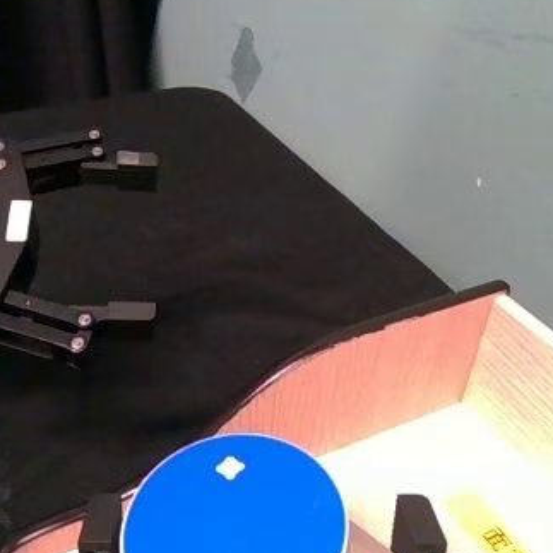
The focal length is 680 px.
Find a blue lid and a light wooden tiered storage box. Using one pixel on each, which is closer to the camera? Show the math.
Blue lid: pixel (237, 526), depth ≈ 14.3 cm
Light wooden tiered storage box: pixel (454, 401), depth ≈ 26.3 cm
Comparison: 14.3 < 26.3
Answer: blue lid
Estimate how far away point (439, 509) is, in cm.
22.8
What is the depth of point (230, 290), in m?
0.462
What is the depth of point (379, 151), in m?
0.513
